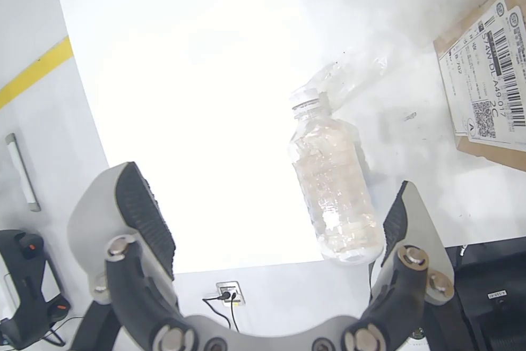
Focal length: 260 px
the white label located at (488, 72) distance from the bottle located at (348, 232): 17.4 centimetres
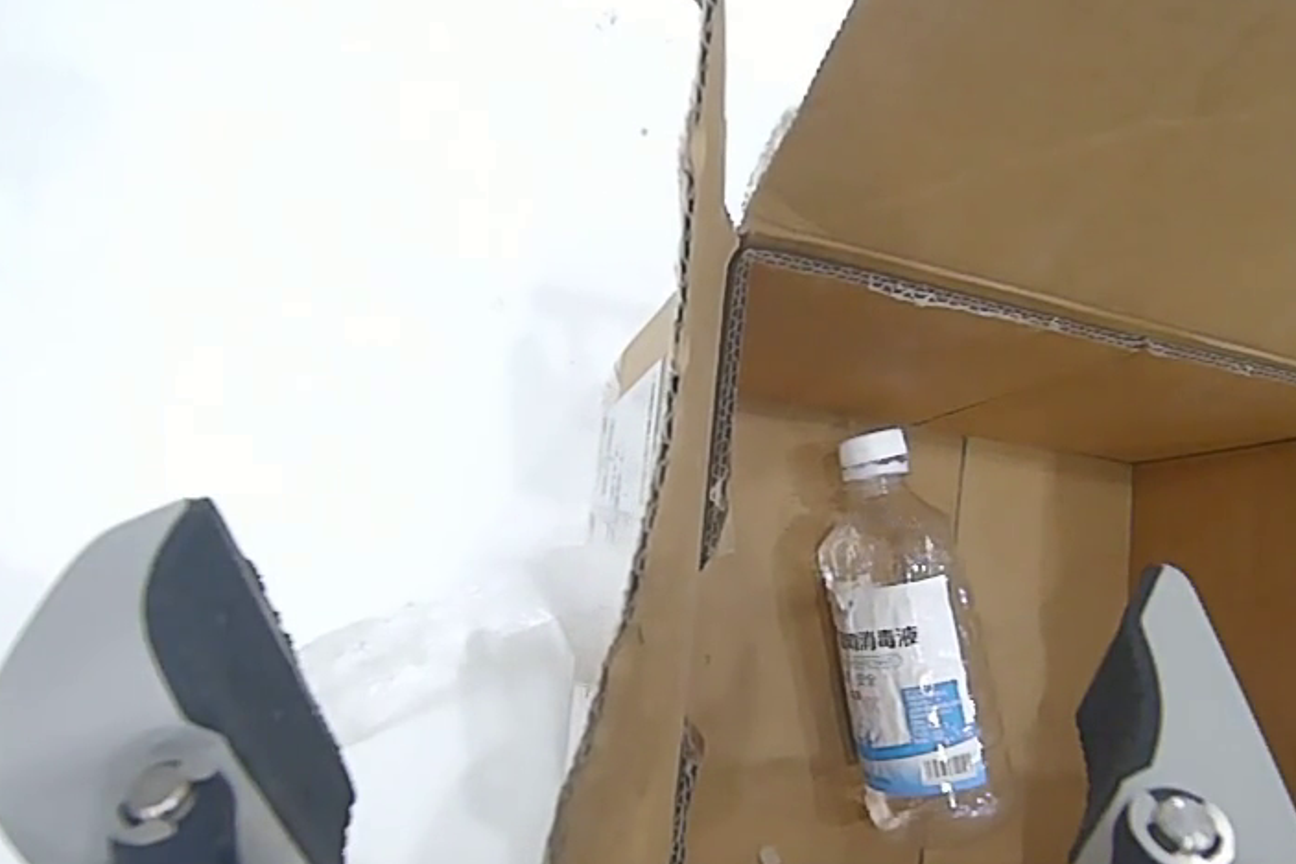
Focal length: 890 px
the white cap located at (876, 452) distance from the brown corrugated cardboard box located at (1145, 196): 18.3 centimetres
